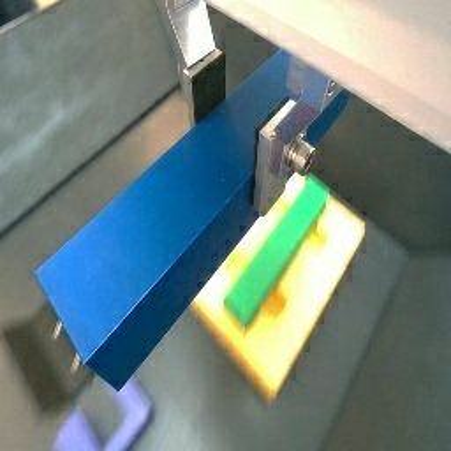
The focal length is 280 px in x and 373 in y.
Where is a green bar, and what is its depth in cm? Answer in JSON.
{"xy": [256, 282], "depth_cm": 34.9}
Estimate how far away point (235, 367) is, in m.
0.38
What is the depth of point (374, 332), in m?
0.40
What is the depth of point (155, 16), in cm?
60.1
